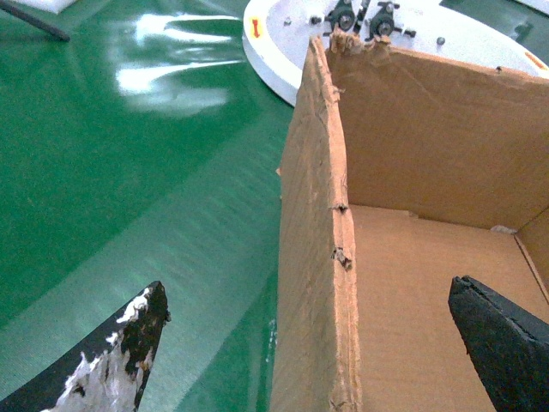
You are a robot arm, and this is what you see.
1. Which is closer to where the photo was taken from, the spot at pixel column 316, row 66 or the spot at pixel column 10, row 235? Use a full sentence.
Looking at the spot at pixel column 316, row 66 and the spot at pixel column 10, row 235, what sits nearer the lens is the spot at pixel column 316, row 66.
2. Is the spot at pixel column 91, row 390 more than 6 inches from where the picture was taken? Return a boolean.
false
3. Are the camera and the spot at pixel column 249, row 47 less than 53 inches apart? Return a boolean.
true
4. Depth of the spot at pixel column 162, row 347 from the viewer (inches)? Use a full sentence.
From where the picture was taken, the spot at pixel column 162, row 347 is about 11.3 inches away.
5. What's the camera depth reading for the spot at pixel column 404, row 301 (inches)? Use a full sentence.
Judging by eye, the spot at pixel column 404, row 301 is 13.5 inches from the camera.
